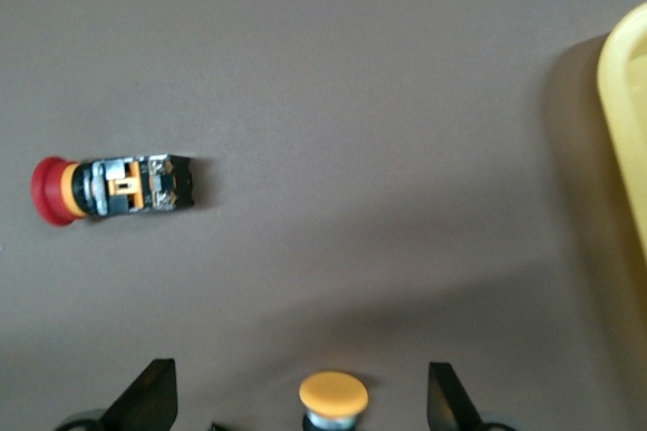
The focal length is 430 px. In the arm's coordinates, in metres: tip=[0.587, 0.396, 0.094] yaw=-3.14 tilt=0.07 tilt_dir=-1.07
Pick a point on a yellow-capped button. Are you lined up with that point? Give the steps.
Yellow-capped button: pixel (332, 396)
Spot straight below the gripper: (321, 305)
Gap right in the image ~ 0.008 m
Gap up in the image ~ -0.048 m
Image right, in the arm's axes = (cos(yaw), sin(yaw)) = (cos(-3.14), sin(-3.14)) = (-1.000, -0.002)
Image up, in the arm's axes = (-sin(yaw), cos(yaw)) = (0.002, -1.000)
Move = gap right * image right + gap up * image up = 0.008 * (-1.000, -0.002) + (-0.048) * (0.002, -1.000) = (-0.008, 0.048) m
Goal = tip + move = (0.587, 0.396) + (-0.008, 0.048) = (0.579, 0.444) m
Distance to move = sqrt((-0.008)**2 + 0.048**2) = 0.049 m
Lined up (within 0.02 m)? 0.049 >= 0.02, so no
